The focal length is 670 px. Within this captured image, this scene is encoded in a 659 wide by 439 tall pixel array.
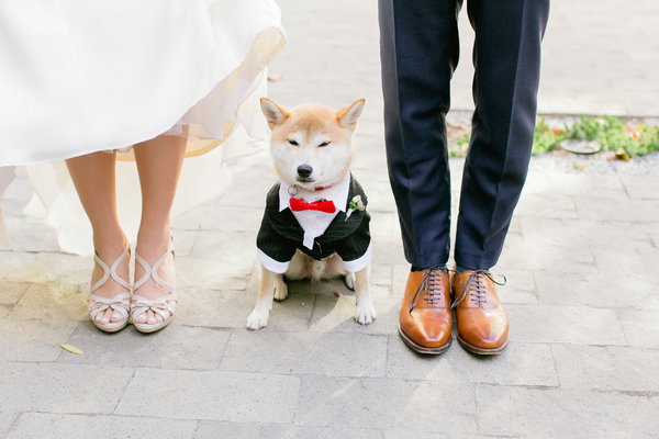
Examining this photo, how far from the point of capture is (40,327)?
2.45 m

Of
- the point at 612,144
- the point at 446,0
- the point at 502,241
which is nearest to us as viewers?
the point at 446,0

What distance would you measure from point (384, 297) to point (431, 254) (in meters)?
0.28

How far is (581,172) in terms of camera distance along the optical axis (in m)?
3.59

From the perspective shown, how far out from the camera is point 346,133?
225 centimetres

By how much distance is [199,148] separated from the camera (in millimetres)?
2662

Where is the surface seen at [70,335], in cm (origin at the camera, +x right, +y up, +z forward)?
(-93, -42, 241)

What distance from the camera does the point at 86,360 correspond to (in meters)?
2.28

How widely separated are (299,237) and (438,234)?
52 cm

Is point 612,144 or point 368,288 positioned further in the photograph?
point 612,144

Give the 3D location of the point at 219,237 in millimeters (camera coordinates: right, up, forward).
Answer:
(-502, -82, 3047)

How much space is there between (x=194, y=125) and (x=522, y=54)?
117 cm

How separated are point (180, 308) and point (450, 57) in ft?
4.43

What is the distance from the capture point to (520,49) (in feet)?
6.69

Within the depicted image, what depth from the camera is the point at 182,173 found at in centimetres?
282

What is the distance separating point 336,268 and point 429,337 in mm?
494

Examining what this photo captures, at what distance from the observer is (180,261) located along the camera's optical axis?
287 centimetres

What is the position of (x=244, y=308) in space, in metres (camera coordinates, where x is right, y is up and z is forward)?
(-0.32, -0.34, 2.56)

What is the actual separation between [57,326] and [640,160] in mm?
3089

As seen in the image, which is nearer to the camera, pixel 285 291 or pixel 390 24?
pixel 390 24

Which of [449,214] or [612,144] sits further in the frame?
[612,144]

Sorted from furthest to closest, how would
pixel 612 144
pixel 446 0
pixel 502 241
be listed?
pixel 612 144 → pixel 502 241 → pixel 446 0

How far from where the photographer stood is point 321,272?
2576mm
